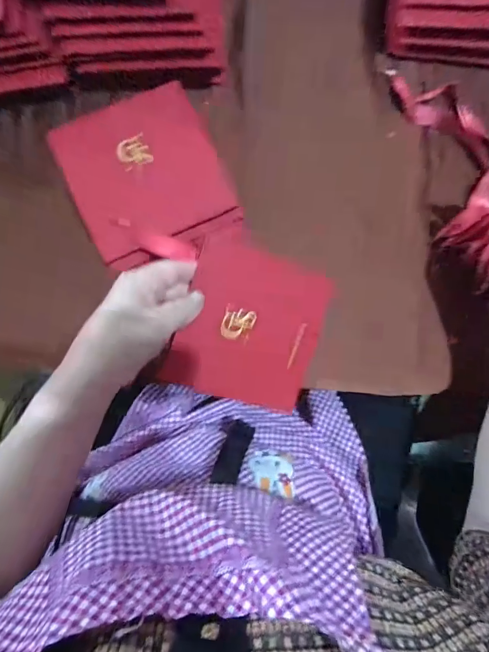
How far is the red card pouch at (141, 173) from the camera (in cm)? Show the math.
Edges: (121, 100), (183, 237)
Actual span ≈ 14.7 cm
Apparent span = √((183 - 121)² + (237 - 100)²) = 150 px
Focal length ≈ 380 px
Distance = focal length · actual span / apparent span = 380 · 14.7 / 150 = 37.2 cm
